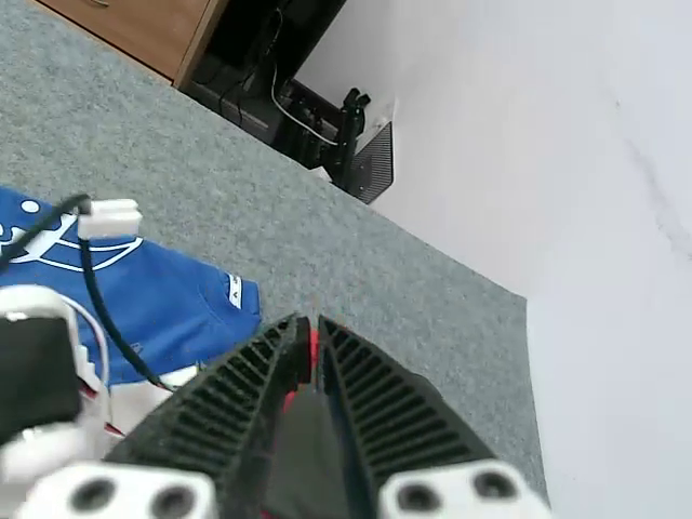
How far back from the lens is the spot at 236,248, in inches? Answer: Around 19.6 inches.
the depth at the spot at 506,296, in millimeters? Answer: It's about 751 millimeters away.
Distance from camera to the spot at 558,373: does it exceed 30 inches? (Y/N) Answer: N
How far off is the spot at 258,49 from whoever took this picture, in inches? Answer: 60.7 inches, roughly.
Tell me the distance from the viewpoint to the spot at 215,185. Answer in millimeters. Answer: Depth: 522 millimeters.
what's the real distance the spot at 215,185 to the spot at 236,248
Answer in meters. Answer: approx 0.076 meters
